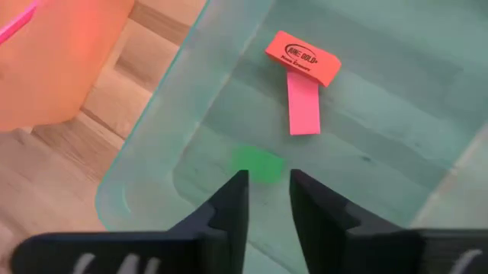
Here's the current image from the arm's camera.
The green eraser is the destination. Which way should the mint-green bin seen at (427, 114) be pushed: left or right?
Left.

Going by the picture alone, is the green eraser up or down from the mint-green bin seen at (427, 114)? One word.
Down.

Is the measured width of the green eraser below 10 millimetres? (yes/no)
No.

